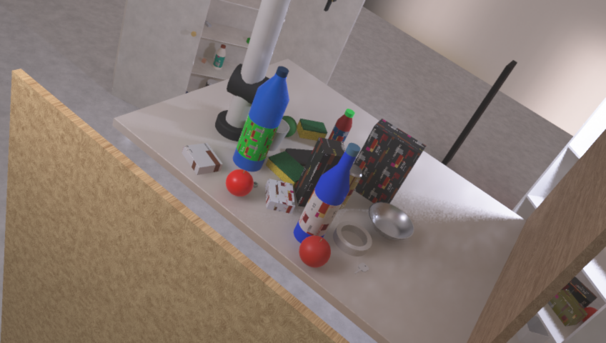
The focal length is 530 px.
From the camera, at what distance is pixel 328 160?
53.71 inches

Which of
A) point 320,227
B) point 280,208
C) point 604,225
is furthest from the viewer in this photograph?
point 280,208

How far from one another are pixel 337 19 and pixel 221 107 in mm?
1356

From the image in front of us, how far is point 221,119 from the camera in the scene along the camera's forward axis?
1574 millimetres

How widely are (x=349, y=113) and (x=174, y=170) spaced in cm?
56.6

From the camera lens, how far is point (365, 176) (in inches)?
61.65

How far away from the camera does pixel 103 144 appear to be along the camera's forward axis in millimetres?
1040

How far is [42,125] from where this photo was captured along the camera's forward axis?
1121 millimetres

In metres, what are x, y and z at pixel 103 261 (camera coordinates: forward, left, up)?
(1.183, 0.442, -0.199)

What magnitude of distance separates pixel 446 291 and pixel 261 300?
657 millimetres

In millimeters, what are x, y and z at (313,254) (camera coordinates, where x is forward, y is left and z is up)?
(1255, -24, -194)

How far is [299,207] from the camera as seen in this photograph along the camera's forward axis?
1.454 metres

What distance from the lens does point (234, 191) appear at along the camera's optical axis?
53.62 inches

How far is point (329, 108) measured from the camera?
1.937m

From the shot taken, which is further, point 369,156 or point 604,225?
point 369,156

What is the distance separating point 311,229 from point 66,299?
25.49 inches

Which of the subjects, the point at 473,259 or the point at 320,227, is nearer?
the point at 320,227
